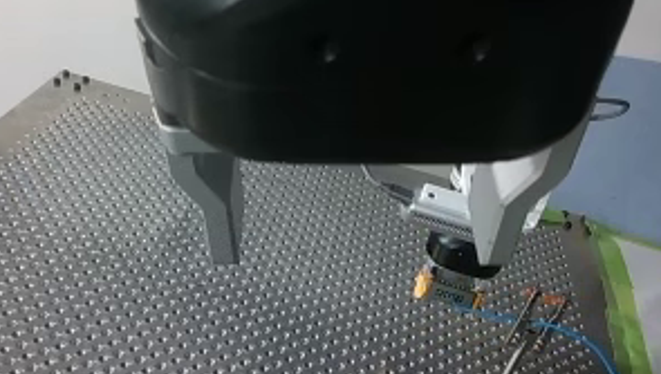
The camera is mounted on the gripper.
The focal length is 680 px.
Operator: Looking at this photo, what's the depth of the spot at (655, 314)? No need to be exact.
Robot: The camera sees the spot at (655, 314) at a depth of 87 centimetres.
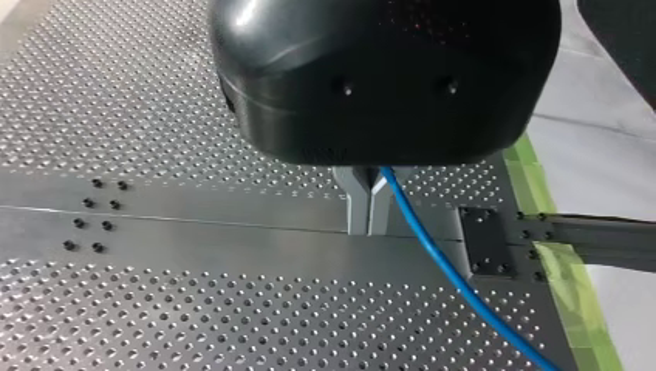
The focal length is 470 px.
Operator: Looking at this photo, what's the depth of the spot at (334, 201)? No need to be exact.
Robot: The camera sees the spot at (334, 201) at a depth of 59 centimetres.
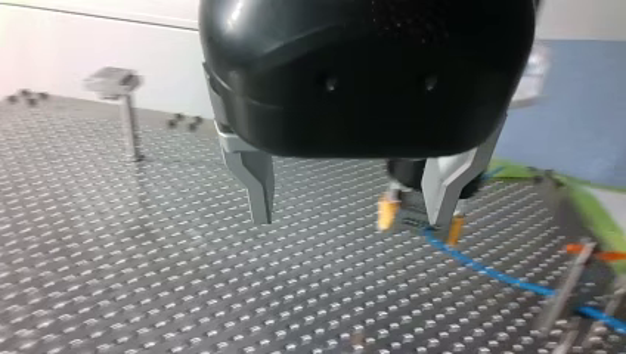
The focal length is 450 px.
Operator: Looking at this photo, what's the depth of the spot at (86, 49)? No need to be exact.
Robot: The camera sees the spot at (86, 49) at a depth of 112 centimetres.
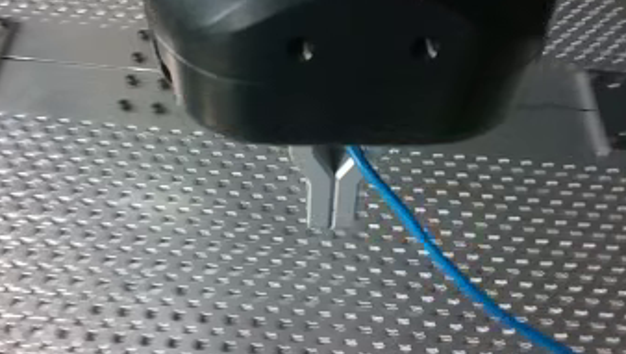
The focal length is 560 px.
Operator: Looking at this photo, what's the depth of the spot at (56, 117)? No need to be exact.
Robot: The camera sees the spot at (56, 117) at a depth of 51 centimetres.
